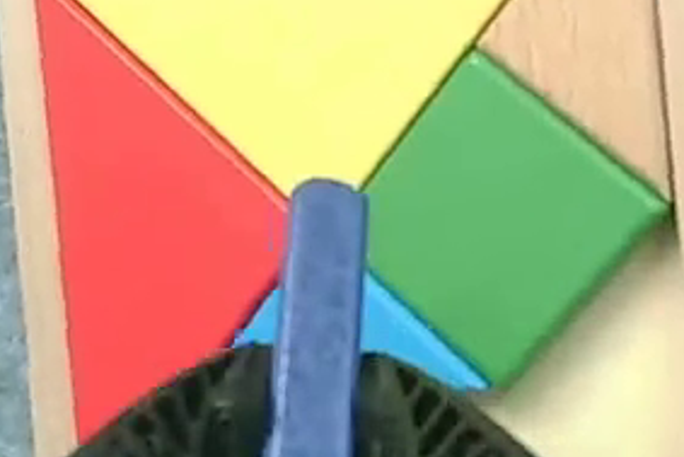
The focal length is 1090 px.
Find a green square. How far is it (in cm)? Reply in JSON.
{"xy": [503, 216], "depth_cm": 15.1}
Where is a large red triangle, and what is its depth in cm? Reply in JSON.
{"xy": [170, 228], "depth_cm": 17.4}
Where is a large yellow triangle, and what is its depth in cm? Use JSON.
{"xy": [305, 27], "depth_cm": 16.3}
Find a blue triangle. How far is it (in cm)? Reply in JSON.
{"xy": [390, 330], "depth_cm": 15.9}
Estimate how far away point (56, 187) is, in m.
0.184
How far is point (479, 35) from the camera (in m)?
0.153
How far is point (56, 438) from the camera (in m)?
0.186
